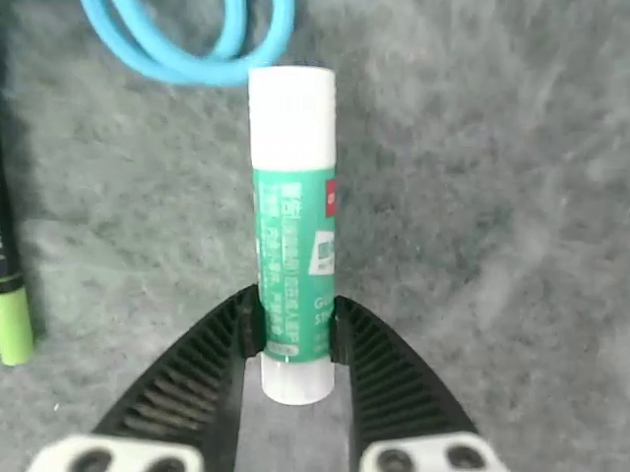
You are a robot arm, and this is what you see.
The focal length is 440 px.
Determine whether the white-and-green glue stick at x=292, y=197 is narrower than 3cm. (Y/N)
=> Y
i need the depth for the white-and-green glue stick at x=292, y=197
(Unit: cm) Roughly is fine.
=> 10cm
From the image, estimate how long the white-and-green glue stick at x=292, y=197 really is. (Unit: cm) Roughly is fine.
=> 9cm
